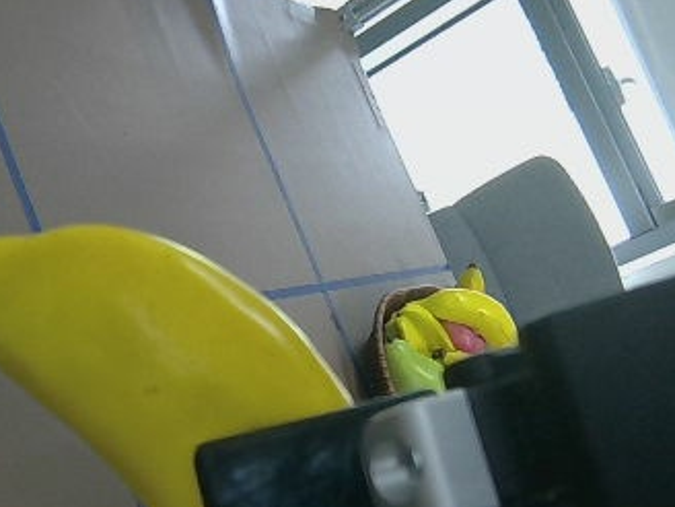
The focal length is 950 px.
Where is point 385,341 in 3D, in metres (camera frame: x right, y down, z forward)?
(0.051, 0.094, 1.030)

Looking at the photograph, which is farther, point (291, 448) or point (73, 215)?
point (73, 215)

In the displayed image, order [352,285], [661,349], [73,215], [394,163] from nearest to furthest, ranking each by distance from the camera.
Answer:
[661,349], [73,215], [352,285], [394,163]

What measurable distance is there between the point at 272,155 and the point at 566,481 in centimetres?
94.8

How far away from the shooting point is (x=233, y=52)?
1.086 meters

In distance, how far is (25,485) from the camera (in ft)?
1.851

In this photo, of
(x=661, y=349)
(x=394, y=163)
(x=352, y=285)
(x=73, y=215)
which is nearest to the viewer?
(x=661, y=349)

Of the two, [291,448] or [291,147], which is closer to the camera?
[291,448]

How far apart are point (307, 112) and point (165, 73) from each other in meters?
0.293

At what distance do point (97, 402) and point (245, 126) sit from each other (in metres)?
0.904

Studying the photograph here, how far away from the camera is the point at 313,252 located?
1043 millimetres

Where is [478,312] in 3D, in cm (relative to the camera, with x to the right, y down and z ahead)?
(15.7, 6.7, 110.2)

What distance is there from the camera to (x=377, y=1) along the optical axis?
141.1 centimetres

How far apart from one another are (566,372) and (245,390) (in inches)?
1.88

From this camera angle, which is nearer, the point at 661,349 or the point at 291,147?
the point at 661,349

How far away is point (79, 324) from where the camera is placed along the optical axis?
0.489ft

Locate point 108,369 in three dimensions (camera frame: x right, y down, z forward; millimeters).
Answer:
(-36, 18, 146)

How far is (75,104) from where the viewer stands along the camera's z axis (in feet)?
2.574

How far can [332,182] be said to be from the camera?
116.7cm

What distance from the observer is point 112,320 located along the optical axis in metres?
0.149

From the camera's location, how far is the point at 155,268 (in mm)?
153

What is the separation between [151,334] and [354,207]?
1053 mm
